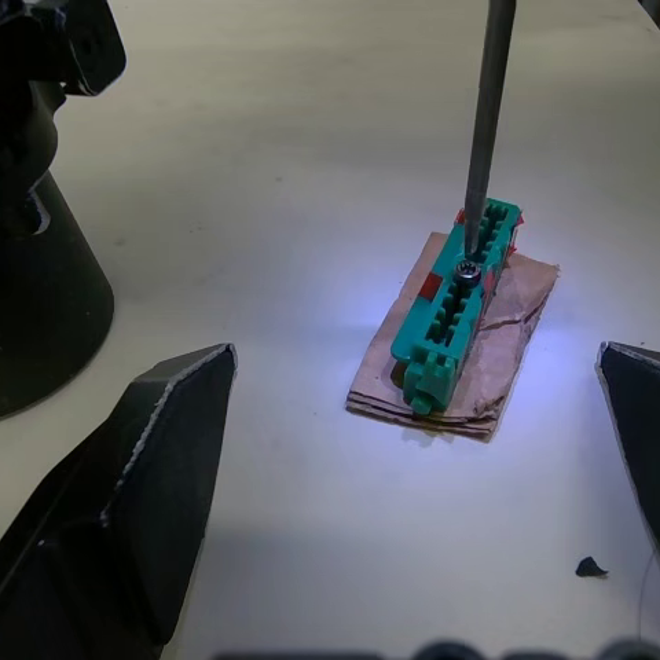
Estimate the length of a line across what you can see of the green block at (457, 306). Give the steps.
Actual size: about 1.3 cm
Endpoints: (421, 291), (481, 316)
Size in the image = sqrt((481 - 421)^2 + (316 - 291)^2) = 65 px
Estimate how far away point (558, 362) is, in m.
0.108
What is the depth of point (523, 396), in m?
0.103
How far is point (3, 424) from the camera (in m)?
0.099
